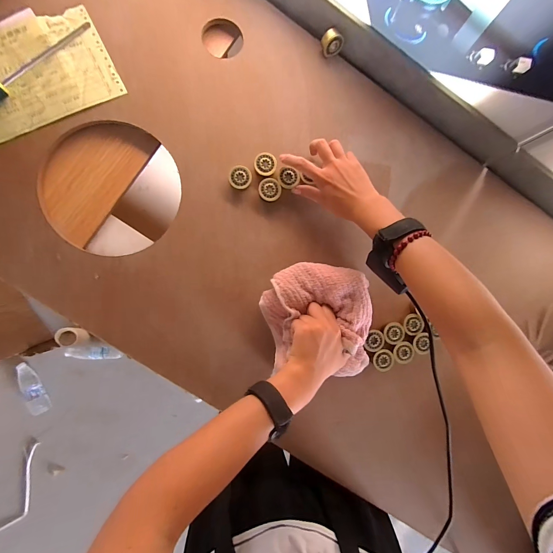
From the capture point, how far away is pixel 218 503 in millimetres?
397

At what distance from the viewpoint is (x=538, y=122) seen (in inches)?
15.71

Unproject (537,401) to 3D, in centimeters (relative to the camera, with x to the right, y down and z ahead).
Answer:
(17.7, 8.5, 19.2)

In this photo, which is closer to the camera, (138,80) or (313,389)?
(313,389)

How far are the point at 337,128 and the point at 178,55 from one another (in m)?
0.27

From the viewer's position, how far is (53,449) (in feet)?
4.05

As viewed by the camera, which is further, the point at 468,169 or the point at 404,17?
the point at 468,169

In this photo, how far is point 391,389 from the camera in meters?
0.46

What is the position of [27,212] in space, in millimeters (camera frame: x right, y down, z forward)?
(-354, -91, 400)

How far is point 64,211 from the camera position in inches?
16.38

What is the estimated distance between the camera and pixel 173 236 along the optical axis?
1.386ft

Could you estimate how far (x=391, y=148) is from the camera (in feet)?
1.53

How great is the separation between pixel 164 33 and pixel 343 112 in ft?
0.98

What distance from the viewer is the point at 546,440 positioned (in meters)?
0.18

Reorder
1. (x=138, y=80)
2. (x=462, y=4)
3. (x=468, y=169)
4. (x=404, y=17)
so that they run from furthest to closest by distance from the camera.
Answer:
(x=468, y=169) → (x=138, y=80) → (x=404, y=17) → (x=462, y=4)

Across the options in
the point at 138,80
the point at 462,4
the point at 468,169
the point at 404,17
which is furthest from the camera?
the point at 468,169

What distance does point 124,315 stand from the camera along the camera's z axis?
16.45 inches

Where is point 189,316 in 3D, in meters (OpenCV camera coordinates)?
(-0.133, 0.061, 0.429)

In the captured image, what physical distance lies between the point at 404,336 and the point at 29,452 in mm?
1557

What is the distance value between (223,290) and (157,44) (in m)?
0.38

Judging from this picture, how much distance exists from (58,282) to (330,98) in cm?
49.9

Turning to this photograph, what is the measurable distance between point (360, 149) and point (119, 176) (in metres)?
0.39

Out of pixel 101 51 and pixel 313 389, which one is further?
pixel 101 51
